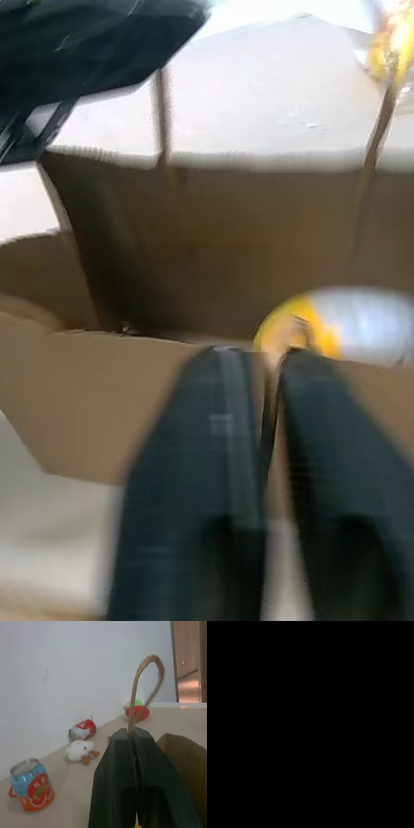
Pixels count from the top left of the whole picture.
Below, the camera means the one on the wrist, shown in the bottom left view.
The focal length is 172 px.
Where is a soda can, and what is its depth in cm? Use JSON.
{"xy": [32, 790], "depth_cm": 33.2}
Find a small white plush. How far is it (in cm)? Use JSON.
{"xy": [81, 750], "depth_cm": 49.0}
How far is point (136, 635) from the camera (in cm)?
90.1
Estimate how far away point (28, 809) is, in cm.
33.8
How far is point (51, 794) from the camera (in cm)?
36.1
